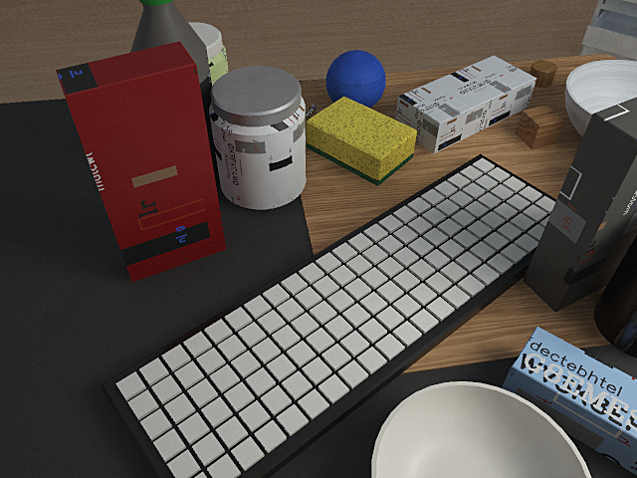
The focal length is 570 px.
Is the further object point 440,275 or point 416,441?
point 440,275

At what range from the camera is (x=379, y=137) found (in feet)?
1.926

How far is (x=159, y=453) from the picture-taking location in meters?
0.380

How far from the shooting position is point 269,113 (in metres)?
0.484

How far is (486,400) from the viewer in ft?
1.306

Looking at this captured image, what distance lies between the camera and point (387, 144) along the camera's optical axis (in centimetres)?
57.9

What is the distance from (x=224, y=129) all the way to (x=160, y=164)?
8.6 centimetres

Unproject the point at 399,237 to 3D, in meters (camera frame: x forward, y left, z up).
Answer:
(0.517, -0.073, 0.001)

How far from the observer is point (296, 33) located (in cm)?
264.9

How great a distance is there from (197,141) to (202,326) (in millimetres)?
145

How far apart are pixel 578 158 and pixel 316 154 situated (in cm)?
29.3

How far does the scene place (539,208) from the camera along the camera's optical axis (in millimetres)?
544

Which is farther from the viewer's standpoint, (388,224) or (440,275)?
(388,224)

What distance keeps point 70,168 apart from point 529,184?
48.3 centimetres

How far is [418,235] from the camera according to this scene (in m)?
0.523

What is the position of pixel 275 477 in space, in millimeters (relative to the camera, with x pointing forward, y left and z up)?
(386, 30, -162)
